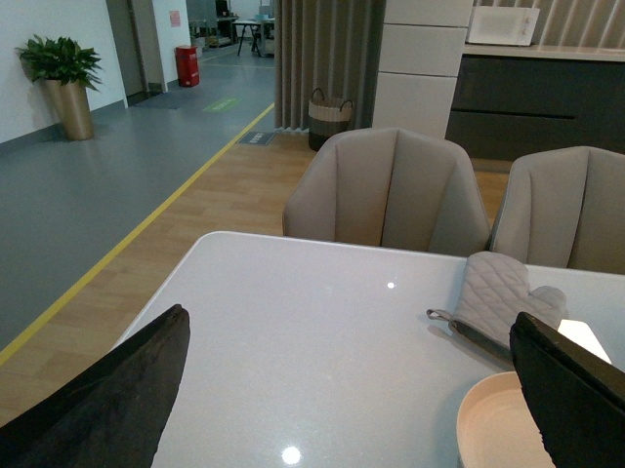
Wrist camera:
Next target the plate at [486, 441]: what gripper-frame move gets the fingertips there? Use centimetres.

right by 18.6cm / down by 34.1cm / forward by 18.2cm

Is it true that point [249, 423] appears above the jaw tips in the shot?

no

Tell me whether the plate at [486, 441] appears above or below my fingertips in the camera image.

below

